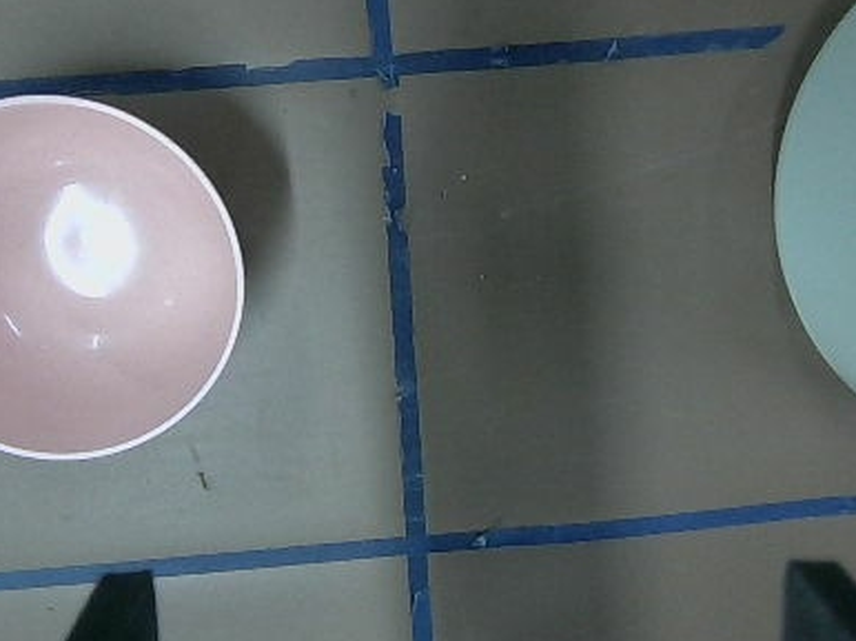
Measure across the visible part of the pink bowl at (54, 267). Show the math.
True span ~ 14.6 cm
Opposite edges: (53, 98), (53, 458)
Apparent span = 458 - 98 = 360 px
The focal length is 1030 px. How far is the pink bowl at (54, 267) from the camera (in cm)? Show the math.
Depth = focal length * true span / apparent span = 1030 * 14.6 / 360 = 41.8 cm
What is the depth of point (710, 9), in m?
0.465
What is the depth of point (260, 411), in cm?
49.1
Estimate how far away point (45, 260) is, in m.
0.463
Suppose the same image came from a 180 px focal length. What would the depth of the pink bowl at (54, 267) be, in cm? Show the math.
Depth = focal length * true span / apparent span = 180 * 14.6 / 360 = 7.3 cm
